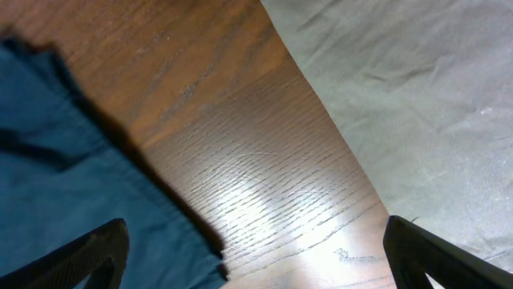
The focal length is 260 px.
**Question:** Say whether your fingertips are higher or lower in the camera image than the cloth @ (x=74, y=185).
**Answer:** lower

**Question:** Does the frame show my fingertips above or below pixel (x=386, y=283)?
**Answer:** above

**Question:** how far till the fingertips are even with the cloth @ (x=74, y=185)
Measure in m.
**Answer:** 0.125

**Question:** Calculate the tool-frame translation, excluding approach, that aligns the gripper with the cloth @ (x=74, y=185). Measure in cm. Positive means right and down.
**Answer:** -16.5, 6.2

